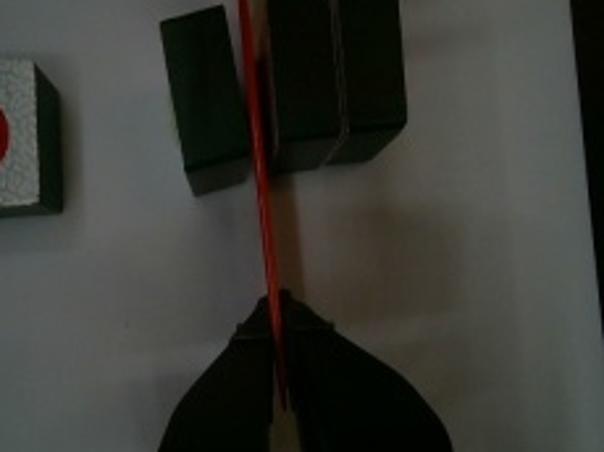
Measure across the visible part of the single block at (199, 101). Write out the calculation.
Physical size ≈ 1.9 cm
Opposite edges: (175, 106), (240, 94)
Size in pixels = √((240 - 175)² + (106 - 94)²) = 66 px
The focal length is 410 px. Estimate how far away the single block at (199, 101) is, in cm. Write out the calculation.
Distance = focal length × physical size / size in pixels = 410 × 1.9 / 66 = 11.8 cm
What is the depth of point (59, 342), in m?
0.151
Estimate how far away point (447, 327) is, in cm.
16.0
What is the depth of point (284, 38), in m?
0.117
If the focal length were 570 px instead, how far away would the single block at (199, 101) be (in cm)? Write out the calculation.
Distance = focal length × physical size / size in pixels = 570 × 1.9 / 66 = 16.4 cm
